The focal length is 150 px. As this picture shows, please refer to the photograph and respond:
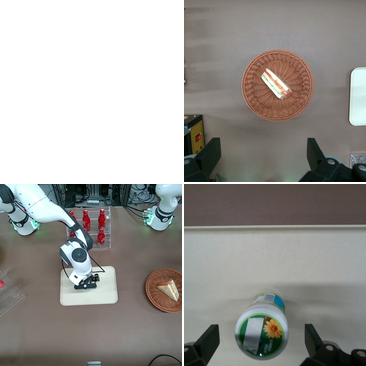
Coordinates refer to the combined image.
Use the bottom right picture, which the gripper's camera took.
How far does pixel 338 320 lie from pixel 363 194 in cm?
18.7

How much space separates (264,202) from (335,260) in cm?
13.5

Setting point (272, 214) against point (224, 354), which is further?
point (224, 354)

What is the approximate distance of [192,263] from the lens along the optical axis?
224mm

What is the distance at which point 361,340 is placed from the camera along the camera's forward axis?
22.5 centimetres

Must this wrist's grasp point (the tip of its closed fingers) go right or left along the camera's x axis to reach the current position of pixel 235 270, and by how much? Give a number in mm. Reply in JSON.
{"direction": "left", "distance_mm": 48}

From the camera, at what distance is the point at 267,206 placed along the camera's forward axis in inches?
8.42

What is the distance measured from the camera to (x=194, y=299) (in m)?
0.229

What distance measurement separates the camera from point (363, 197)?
0.208m

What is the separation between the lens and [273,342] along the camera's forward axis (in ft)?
0.474

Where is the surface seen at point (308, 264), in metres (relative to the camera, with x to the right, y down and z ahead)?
(0.050, -0.015, 0.218)

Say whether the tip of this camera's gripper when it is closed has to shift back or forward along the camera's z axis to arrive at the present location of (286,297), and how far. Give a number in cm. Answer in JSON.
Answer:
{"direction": "forward", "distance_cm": 6.9}

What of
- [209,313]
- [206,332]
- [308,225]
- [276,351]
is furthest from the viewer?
[209,313]

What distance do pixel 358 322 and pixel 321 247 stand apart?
0.127 meters

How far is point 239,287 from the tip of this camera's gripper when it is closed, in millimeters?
89

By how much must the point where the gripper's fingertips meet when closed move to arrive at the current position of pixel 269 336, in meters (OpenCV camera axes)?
(0.007, 0.008, -0.010)

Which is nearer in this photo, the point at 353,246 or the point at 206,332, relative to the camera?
the point at 206,332

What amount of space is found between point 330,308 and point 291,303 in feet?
0.193

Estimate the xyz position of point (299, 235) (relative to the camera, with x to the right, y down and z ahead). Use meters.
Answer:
(0.036, -0.058, 0.215)

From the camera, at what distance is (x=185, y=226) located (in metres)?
0.220

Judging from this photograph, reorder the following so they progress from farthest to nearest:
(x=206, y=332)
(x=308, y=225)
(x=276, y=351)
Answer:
(x=308, y=225) → (x=276, y=351) → (x=206, y=332)

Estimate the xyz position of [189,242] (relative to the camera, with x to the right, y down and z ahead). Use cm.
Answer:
(-13.3, -5.1, 22.2)

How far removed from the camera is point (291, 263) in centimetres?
21.9

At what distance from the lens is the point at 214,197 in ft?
0.706

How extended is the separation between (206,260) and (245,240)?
6.8 centimetres

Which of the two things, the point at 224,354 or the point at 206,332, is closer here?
the point at 206,332

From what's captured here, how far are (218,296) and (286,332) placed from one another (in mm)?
132
